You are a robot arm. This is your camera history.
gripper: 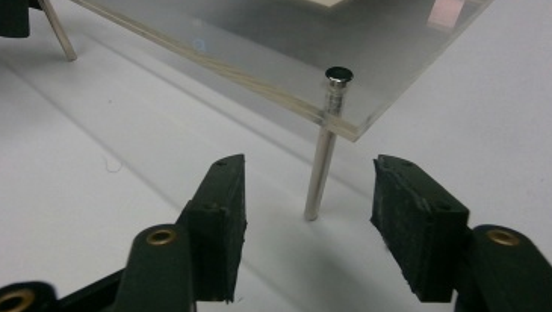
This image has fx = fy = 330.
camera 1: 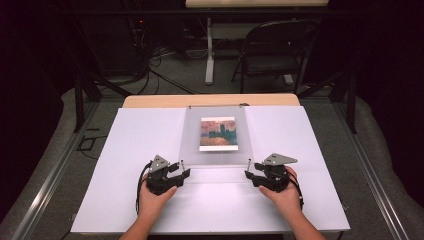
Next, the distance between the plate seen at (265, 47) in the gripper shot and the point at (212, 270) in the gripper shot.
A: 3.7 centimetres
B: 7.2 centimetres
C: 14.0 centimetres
B

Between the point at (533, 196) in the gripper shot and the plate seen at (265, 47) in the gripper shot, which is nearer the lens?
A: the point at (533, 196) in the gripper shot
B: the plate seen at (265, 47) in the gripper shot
B

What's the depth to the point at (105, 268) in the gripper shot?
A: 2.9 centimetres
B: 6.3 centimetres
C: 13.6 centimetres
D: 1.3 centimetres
C

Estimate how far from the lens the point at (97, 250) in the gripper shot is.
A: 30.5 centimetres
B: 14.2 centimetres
B

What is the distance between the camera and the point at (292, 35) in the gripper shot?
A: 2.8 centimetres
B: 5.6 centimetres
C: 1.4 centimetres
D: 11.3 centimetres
D

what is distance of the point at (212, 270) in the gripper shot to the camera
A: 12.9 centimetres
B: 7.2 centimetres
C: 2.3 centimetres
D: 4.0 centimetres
B

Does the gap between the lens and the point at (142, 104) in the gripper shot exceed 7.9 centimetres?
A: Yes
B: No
A

